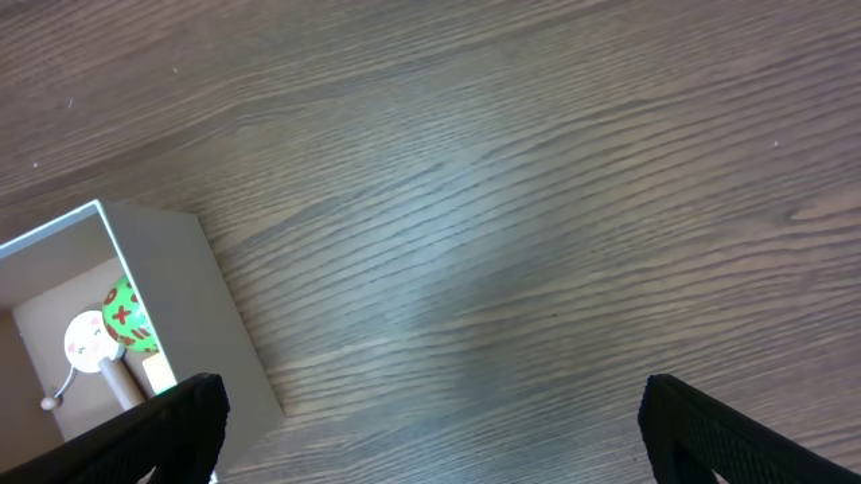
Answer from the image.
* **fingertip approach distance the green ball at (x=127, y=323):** 17.4 centimetres
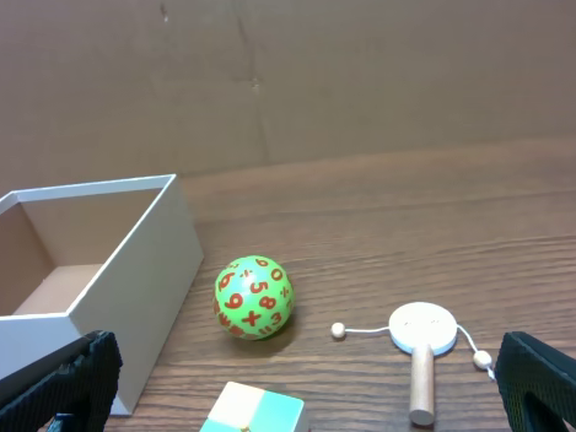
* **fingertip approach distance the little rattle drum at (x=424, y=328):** 16.7 centimetres
